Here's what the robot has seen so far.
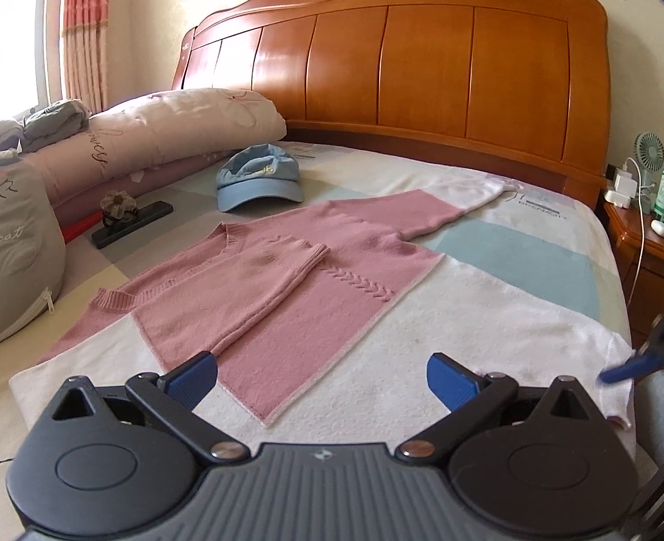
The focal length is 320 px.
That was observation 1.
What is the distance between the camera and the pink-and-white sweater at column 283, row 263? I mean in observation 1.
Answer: 36.4 cm
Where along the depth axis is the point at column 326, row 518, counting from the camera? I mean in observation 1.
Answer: 4.0 cm
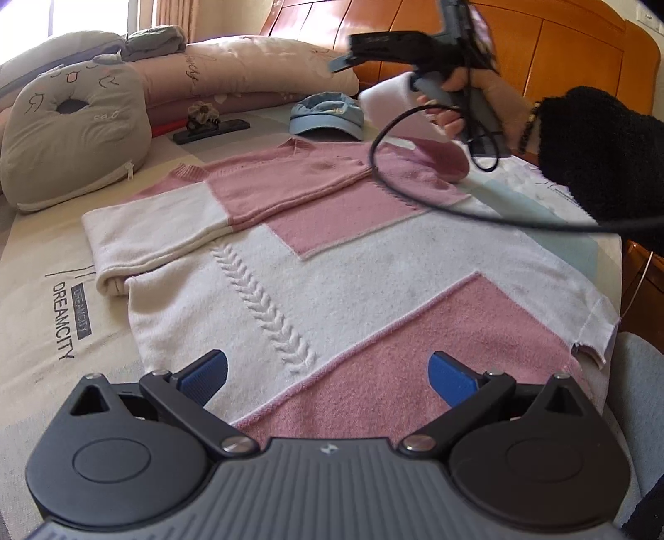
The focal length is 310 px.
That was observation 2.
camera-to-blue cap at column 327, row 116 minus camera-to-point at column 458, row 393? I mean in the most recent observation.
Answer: 45.7 cm
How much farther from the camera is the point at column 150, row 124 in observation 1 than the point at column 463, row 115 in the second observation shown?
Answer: 34.3 cm
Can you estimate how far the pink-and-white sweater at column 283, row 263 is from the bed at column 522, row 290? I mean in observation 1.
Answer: 27.7 cm
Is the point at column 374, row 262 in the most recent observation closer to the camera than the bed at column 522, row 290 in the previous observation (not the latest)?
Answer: Yep
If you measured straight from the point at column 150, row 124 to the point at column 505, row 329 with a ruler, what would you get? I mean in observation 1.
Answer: 76.3 cm
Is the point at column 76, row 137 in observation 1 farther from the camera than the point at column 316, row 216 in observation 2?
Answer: Yep
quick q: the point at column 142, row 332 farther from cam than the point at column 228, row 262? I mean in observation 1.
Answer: Nope
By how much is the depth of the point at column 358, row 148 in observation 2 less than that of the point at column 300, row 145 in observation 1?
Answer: 42.6 cm
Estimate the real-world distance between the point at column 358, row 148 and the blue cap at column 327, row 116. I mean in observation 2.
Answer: 12.9 cm
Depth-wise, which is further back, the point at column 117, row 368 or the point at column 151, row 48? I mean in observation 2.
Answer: The point at column 151, row 48
